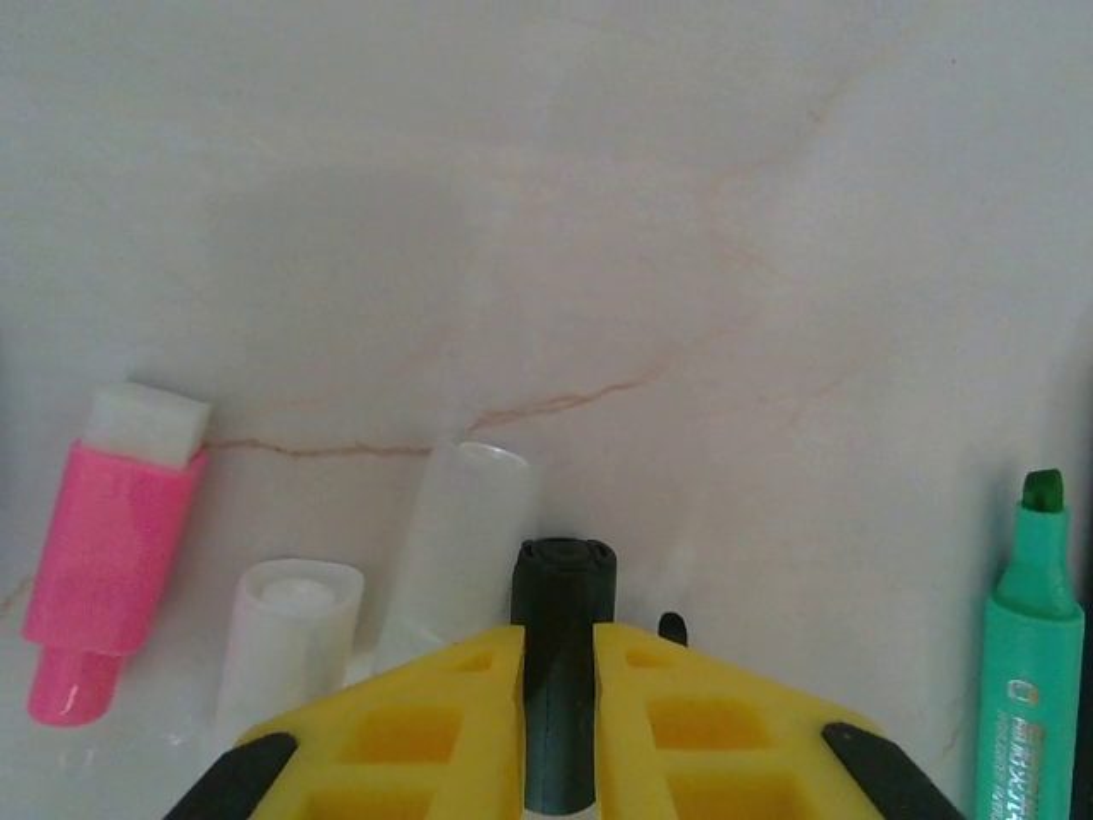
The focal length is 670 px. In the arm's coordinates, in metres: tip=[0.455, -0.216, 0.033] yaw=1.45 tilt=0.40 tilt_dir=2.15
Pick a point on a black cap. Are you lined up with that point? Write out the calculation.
Black cap: at (564, 590)
Spot straight below the gripper: (558, 658)
Offset right in the picture ≈ 0.001 m
Offset up in the picture ≈ 0.012 m
Picture right, in the arm's axes = (cos(yaw), sin(yaw)) = (cos(1.45), sin(1.45)) = (0.121, 0.993)
Picture up, in the arm's axes = (-sin(yaw), cos(yaw)) = (-0.993, 0.121)
Move = offset right × picture right + offset up × picture up = 0.001 × (0.121, 0.993) + 0.012 × (-0.993, 0.121) = (-0.012, 0.002) m
New position = tip + move = (0.455, -0.216) + (-0.012, 0.002) = (0.443, -0.214) m
Length of the move = √((-0.012)² + 0.002²) = 0.012 m
Lined up (within 0.02 m)? 0.012 < 0.02, so yes
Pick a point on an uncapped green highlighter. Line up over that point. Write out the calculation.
Uncapped green highlighter: at (1034, 665)
Spot straight below the gripper: (558, 658)
Offset right in the picture ≈ 0.093 m
Offset up in the picture ≈ -0.020 m
Picture right, in the arm's axes = (cos(yaw), sin(yaw)) = (cos(1.45), sin(1.45)) = (0.121, 0.993)
Picture up, in the arm's axes = (-sin(yaw), cos(yaw)) = (-0.993, 0.121)
Move = offset right × picture right + offset up × picture up = 0.093 × (0.121, 0.993) + (-0.020) × (-0.993, 0.121) = (0.031, 0.090) m
New position = tip + move = (0.455, -0.216) + (0.031, 0.090) = (0.486, -0.126) m
Length of the move = √(0.031² + 0.090²) = 0.095 m
Lined up before moving (within 0.02 m)? 0.095 ≥ 0.02, so no
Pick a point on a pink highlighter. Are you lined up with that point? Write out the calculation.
Pink highlighter: at (108, 557)
Spot straight below the gripper: (558, 658)
Offset right in the picture ≈ -0.053 m
Offset up in the picture ≈ 0.023 m
Picture right, in the arm's axes = (cos(yaw), sin(yaw)) = (cos(1.45), sin(1.45)) = (0.121, 0.993)
Picture up, in the arm's axes = (-sin(yaw), cos(yaw)) = (-0.993, 0.121)
Move = offset right × picture right + offset up × picture up = -0.053 × (0.121, 0.993) + 0.023 × (-0.993, 0.121) = (-0.029, -0.050) m
New position = tip + move = (0.455, -0.216) + (-0.029, -0.050) = (0.426, -0.266) m
Length of the move = √((-0.029)² + (-0.050)²) = 0.058 m
Lined up (within 0.02 m)? 0.058 ≥ 0.02, so no
